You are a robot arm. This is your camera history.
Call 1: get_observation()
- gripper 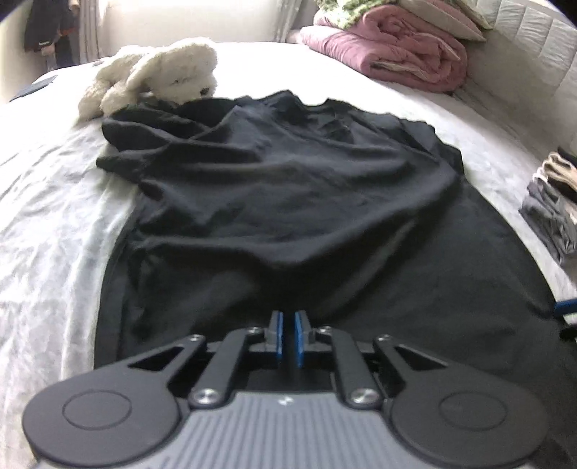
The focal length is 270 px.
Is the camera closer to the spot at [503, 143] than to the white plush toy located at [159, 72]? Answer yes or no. No
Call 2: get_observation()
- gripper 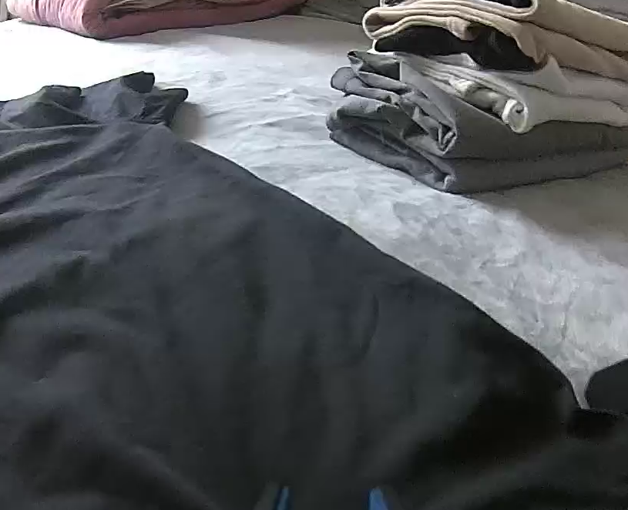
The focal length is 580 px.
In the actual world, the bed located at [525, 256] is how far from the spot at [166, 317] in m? 0.188 meters
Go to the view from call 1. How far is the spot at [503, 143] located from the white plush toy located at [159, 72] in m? 0.869 meters
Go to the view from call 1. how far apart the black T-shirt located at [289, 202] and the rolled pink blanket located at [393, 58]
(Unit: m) 0.854 meters
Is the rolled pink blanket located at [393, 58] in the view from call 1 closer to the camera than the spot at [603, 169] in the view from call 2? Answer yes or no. No
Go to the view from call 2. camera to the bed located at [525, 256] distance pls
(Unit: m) 0.295 meters
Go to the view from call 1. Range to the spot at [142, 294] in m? 0.152 meters
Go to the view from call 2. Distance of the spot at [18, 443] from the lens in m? 0.157 meters
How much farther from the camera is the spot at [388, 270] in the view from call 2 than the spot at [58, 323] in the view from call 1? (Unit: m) 0.122 meters
